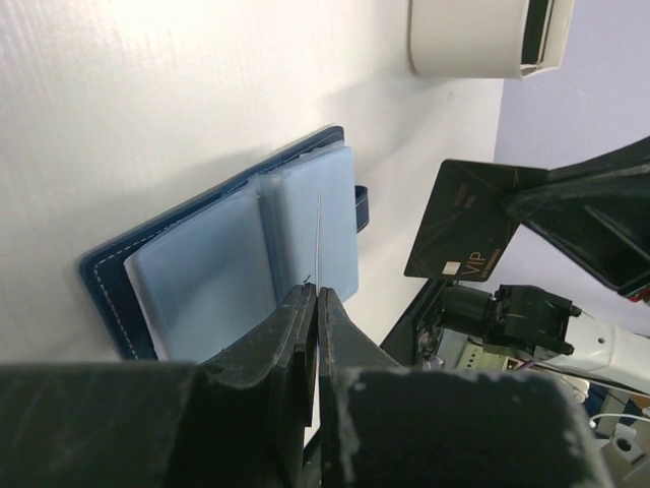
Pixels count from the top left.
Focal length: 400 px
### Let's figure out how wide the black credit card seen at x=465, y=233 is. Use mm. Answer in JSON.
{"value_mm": 50}

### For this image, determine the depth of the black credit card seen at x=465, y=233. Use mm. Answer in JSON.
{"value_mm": 216}

